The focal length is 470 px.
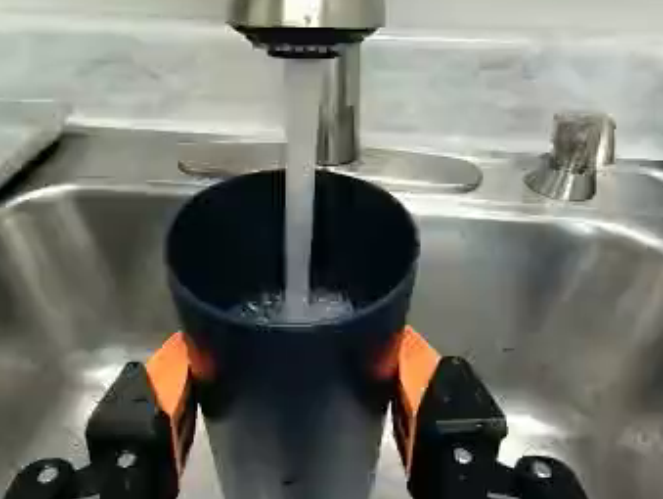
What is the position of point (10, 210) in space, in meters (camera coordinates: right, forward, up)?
(-0.261, 0.358, 0.032)

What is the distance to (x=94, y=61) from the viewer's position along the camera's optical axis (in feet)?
1.466

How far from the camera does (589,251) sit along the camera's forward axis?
0.378 meters

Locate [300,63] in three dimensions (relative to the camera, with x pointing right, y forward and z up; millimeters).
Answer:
(-10, 145, 57)

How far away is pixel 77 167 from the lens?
1.326 ft

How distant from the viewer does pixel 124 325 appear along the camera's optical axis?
1.505 feet

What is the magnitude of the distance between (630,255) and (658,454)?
14.3 centimetres

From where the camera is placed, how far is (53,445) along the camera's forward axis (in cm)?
40.0

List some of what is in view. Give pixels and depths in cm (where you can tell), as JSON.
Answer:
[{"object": "dark blue cup", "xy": [292, 445]}, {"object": "sink", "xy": [624, 355], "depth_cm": 38.4}]

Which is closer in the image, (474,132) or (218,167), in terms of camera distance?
(218,167)

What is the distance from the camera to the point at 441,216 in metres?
0.378

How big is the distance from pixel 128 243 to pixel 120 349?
0.403ft

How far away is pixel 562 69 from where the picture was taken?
0.433 meters

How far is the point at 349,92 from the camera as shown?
14.16 inches

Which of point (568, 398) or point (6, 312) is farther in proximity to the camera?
point (568, 398)

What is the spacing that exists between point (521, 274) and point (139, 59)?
0.402 meters

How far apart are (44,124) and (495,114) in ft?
1.381

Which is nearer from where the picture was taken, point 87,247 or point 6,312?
point 6,312
